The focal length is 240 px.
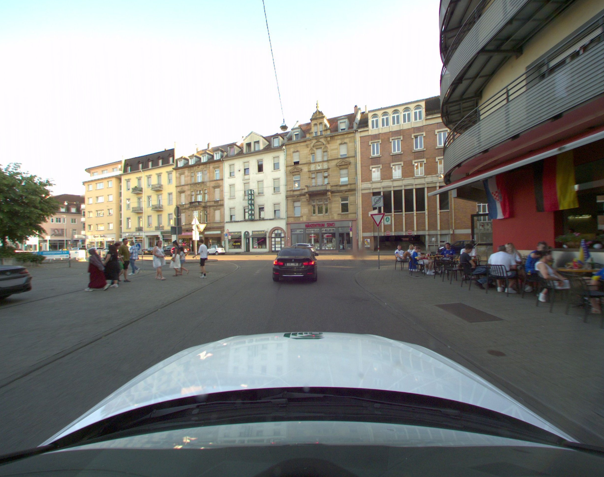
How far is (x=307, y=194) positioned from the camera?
34667 millimetres

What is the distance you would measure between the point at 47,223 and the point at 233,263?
1338 centimetres

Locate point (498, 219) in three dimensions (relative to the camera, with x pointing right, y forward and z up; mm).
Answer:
(6885, 8469, 653)

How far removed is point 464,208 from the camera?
2847 centimetres

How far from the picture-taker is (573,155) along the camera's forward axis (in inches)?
235

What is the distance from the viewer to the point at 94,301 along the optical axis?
6.99 metres

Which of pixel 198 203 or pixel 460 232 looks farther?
pixel 198 203

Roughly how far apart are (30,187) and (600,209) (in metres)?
31.2

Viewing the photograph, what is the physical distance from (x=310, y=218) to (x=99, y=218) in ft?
167

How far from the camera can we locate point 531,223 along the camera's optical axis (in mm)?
7118

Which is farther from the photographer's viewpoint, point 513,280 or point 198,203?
point 198,203

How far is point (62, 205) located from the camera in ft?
58.0

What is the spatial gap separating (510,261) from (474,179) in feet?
7.89

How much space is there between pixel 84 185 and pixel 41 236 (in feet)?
172

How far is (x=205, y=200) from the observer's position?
43.1m

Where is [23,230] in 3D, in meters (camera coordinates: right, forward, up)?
(-18.77, 16.00, 0.55)

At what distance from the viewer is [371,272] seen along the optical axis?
11258 mm

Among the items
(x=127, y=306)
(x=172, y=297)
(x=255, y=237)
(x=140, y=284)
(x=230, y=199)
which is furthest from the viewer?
(x=230, y=199)

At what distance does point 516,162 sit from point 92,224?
72995mm

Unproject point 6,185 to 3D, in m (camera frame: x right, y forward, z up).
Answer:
(-18.95, 15.22, 3.32)

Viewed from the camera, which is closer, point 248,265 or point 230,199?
point 248,265

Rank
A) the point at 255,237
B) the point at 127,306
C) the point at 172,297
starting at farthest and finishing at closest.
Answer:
the point at 255,237 > the point at 172,297 > the point at 127,306

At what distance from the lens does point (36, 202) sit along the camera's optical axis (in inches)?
616
